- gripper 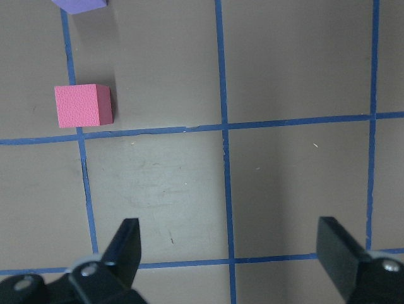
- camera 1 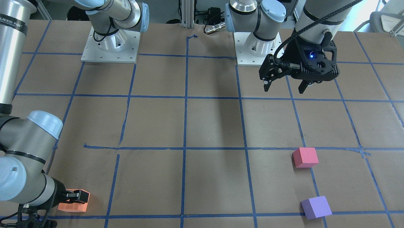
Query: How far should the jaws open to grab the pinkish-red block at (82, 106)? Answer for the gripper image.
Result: 0.080 metres
